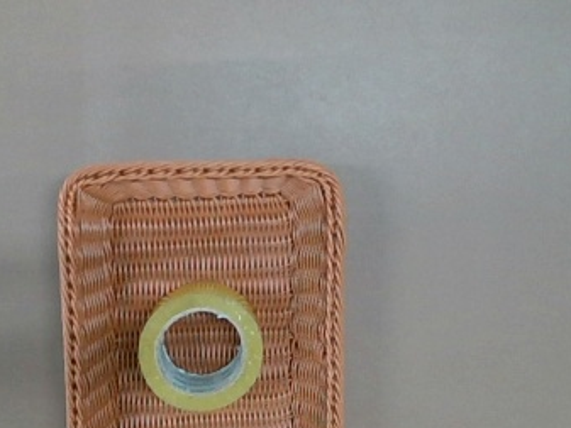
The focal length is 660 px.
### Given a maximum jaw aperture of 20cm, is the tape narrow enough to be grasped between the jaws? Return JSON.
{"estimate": true}

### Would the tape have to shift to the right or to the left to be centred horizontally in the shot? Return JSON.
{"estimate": "right"}

